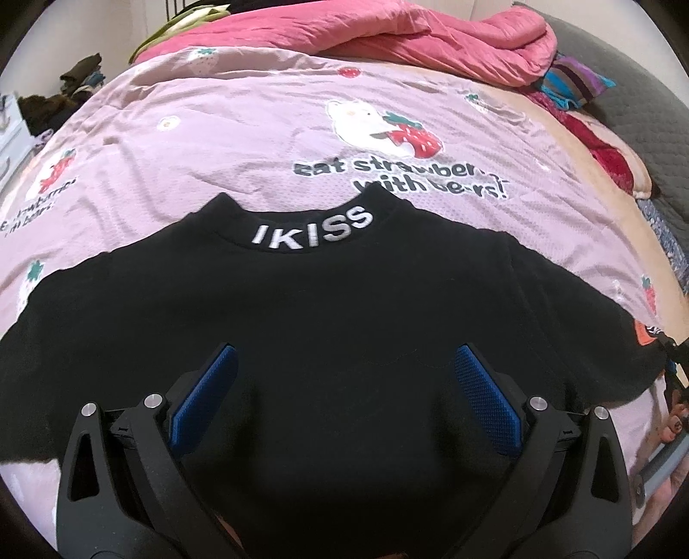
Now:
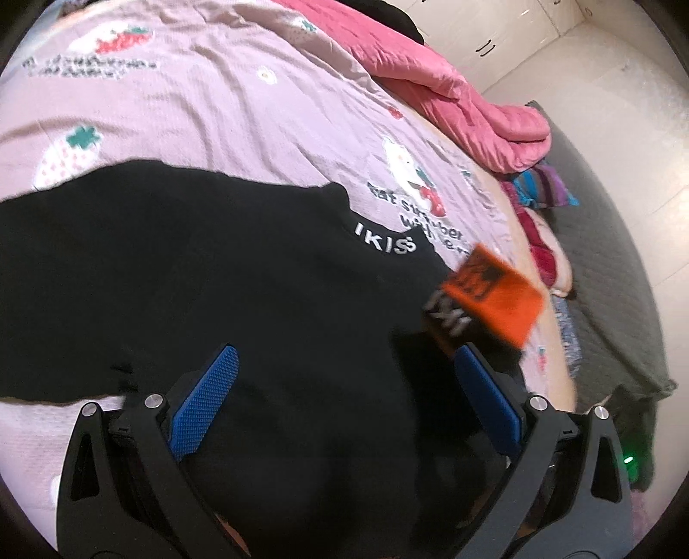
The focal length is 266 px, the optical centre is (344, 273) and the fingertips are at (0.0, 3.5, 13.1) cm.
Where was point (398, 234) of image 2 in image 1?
[330, 213]
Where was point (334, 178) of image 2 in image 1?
[235, 185]
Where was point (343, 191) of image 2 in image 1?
[228, 199]
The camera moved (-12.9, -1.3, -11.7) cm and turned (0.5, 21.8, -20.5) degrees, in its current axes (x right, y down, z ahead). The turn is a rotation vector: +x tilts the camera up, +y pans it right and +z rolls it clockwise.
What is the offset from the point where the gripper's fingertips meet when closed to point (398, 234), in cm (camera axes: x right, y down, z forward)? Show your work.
Match in image 1: (330, 213)
Lens distortion: small
Without the rotation = (330, 213) rotated by (-0.5, -21.8, 20.5) degrees = (248, 190)
Shift in x = 248 - 398 = -150 px
Pixels from centre = 248 - 344 = -96 px
Depth = (focal length * move right - pixels from centre * move ahead) / shift = (266 * (-12.9) - (-96) * (-11.7)) / (-150) = (-3431.4 - 1123.2) / (-150) = -4554.6 / (-150) = 30.4 cm
Right of the camera: about 6.3 cm
Down from the camera: about -4.5 cm
From the fingertips = (right, down, depth) - fingertips = (6.3, -4.5, 30.4) - (0.0, 3.5, 13.1) = (6.3, -8.0, 17.3) cm
If I closed now, would that point be between the fingertips? no
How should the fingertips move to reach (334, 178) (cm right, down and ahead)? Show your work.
Match in image 1: (235, 185)
Lens distortion: significant, but it mostly cancels in the depth
Without the rotation = (235, 185) rotated by (-0.5, -21.8, 20.5) degrees = (143, 105)
Shift in x = 143 - 334 = -191 px
Pixels from centre = 143 - 344 = -201 px
Depth = (focal length * move right - pixels from centre * move ahead) / shift = (266 * (-12.9) - (-201) * (-11.7)) / (-191) = (-3431.4 - 2351.7) / (-191) = -5783.1 / (-191) = 30.3 cm
Right of the camera: about -1.2 cm
Down from the camera: about -11.4 cm
From the fingertips = (right, down, depth) - fingertips = (-1.2, -11.4, 30.3) - (0.0, 3.5, 13.1) = (-1.2, -14.9, 17.2) cm
If I closed now, would that point be between the fingertips? no
